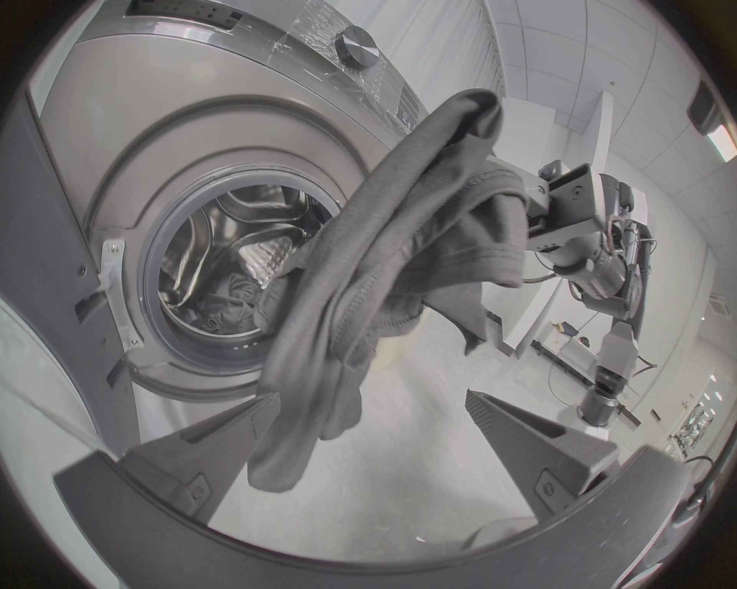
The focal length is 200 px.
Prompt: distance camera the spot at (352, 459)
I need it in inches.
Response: approx. 19.1 inches

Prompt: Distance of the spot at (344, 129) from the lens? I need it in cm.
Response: approx. 20.9 centimeters

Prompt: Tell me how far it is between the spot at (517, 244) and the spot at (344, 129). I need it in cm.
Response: approx. 24.9 centimeters

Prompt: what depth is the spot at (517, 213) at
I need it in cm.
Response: approx. 8.6 centimeters

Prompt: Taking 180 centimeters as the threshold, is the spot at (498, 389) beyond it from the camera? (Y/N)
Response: N

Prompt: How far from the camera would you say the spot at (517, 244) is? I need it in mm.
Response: approx. 81 millimeters

